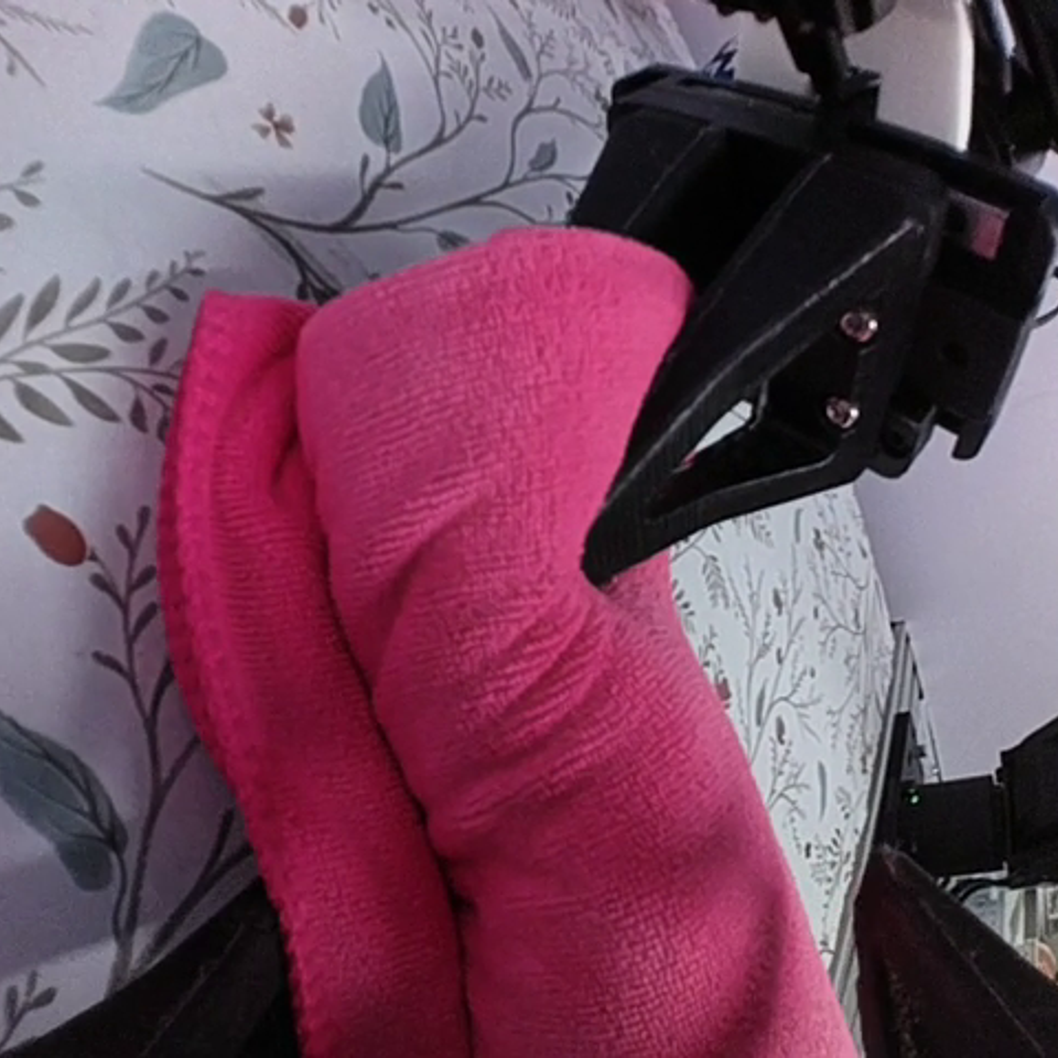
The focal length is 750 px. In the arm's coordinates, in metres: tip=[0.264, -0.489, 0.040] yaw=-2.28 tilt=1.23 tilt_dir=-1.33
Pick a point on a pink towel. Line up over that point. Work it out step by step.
Pink towel: at (477, 750)
Spot straight below the gripper: (593, 898)
Error right in the image ≈ -0.023 m
Error up in the image ≈ 0.019 m
Image right, in the arm's axes = (cos(yaw), sin(yaw)) = (cos(-2.28), sin(-2.28)) = (-0.651, -0.759)
Image up, in the arm's axes = (-sin(yaw), cos(yaw)) = (0.759, -0.651)
Move = error right × image right + error up × image up = -0.023 × (-0.651, -0.759) + 0.019 × (0.759, -0.651) = (0.029, 0.005) m
Target = tip + move = (0.264, -0.489) + (0.029, 0.005) = (0.293, -0.484) m
Length of the move = √(0.029² + 0.005²) = 0.029 m
Lined up to begin with (within 0.02 m)? 0.029 ≥ 0.02, so no
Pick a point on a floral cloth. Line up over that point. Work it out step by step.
Floral cloth: at (104, 159)
Spot straight below the gripper: (593, 898)
Error right in the image ≈ -0.080 m
Error up in the image ≈ 0.098 m
Image right, in the arm's axes = (cos(yaw), sin(yaw)) = (cos(-2.28), sin(-2.28)) = (-0.651, -0.759)
Image up, in the arm's axes = (-sin(yaw), cos(yaw)) = (0.759, -0.651)
Move = error right × image right + error up × image up = -0.080 × (-0.651, -0.759) + 0.098 × (0.759, -0.651) = (0.126, -0.003) m
Target = tip + move = (0.264, -0.489) + (0.126, -0.003) = (0.390, -0.492) m
Length of the move = √(0.126² + (-0.003)²) = 0.126 m
Lined up to begin with (within 0.02 m)? 0.126 ≥ 0.02, so no
